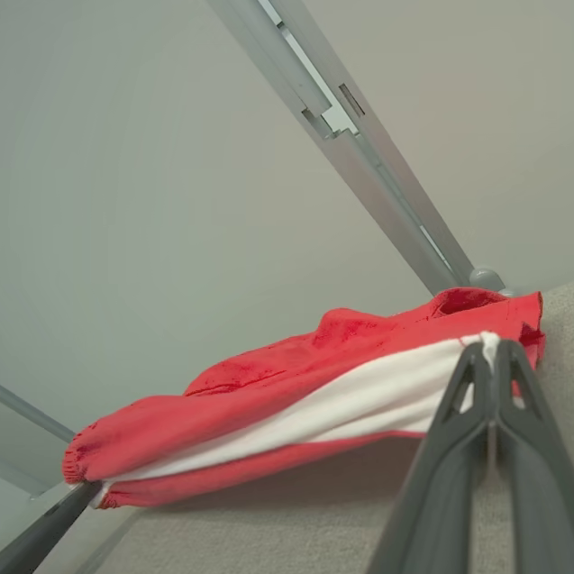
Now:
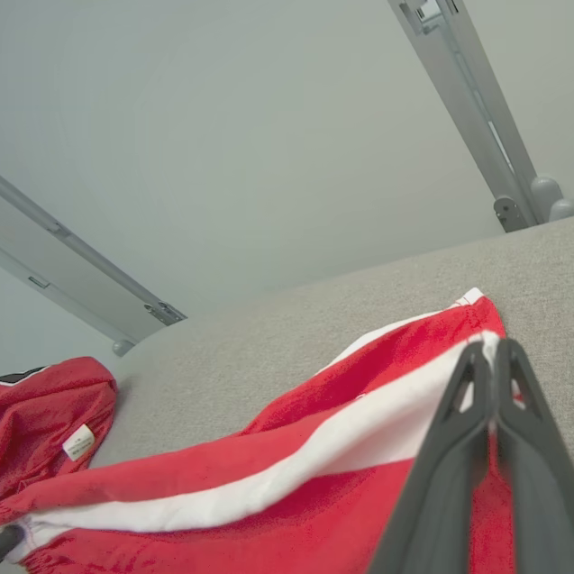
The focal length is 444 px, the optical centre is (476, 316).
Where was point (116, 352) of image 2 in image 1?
[29, 504]
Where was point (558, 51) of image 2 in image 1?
[474, 143]
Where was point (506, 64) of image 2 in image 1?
[424, 161]
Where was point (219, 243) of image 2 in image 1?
[145, 374]
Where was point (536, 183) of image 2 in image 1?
[474, 275]
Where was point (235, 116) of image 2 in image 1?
[148, 239]
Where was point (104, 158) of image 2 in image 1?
[14, 295]
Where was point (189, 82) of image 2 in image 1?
[97, 209]
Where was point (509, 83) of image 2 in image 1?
[430, 179]
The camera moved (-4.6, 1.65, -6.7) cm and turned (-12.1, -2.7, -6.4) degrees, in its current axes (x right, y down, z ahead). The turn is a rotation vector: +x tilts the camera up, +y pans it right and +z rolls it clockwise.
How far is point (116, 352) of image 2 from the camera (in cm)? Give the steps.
Match in image 1: (29, 504)
Lens distortion: too large to triangulate
Estimated depth ≈ 105.3 cm
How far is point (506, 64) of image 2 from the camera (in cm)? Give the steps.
Match in image 1: (424, 161)
Lens distortion: small
Without the rotation = (424, 161) rotated by (12.1, 2.7, 6.4) degrees = (466, 42)
Shift in x = 466 - 506 = -40 px
Pixels from centre = 466 - 476 = -10 px
Depth = (focal length · move right - pixels from centre · move ahead) / shift = (444 · (-4.6) - (-10) · (-6.7)) / (-40) = (-2042.4 - 67) / (-40) = -2109.4 / (-40) = 52.7 cm
